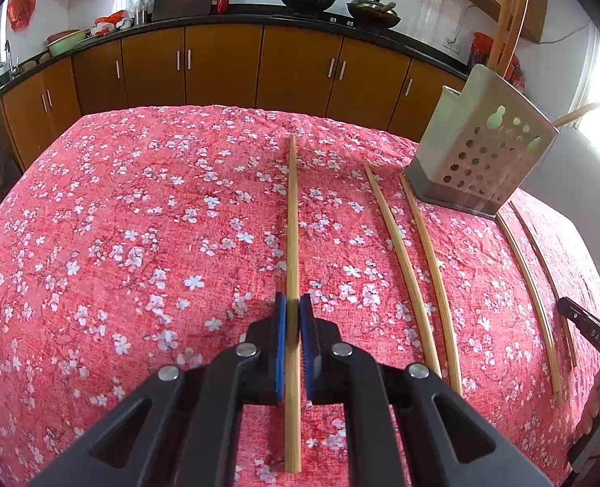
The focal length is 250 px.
camera to the point at (221,52) distance pls
[meters] Digits only.
0.89
Does this frame include the single chopstick?
yes
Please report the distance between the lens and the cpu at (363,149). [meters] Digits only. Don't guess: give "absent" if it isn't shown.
absent
